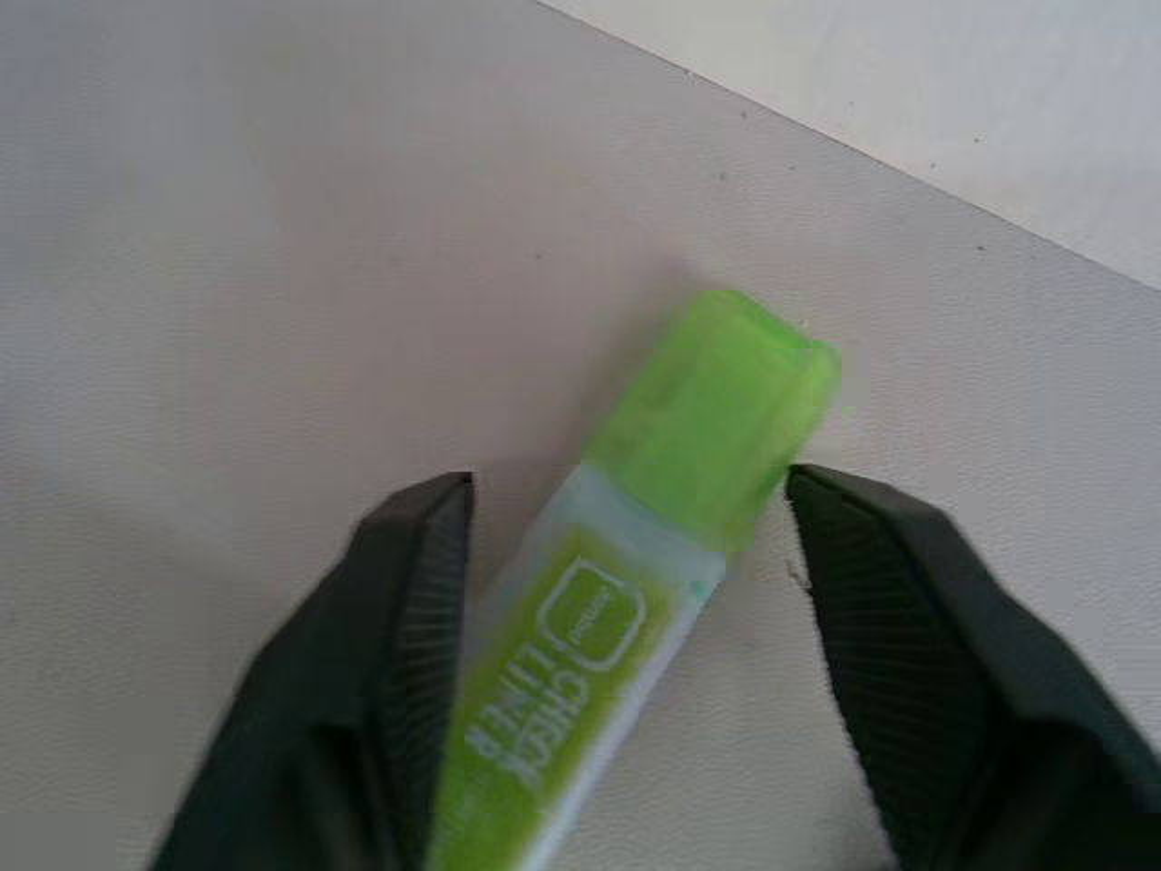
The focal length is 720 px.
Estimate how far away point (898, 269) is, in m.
0.122
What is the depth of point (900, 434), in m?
0.113
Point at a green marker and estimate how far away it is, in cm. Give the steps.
Position in the image: (603, 590)
Opposite edges: (523, 541), (681, 641)
Size in pixels = sqrt((681 - 523)^2 + (641 - 541)^2) = 187 px
Real size: about 2.4 cm
Distance = focal length * real size / size in pixels = 720 * 2.4 / 187 = 9.2 cm
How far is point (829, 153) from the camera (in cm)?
12.9
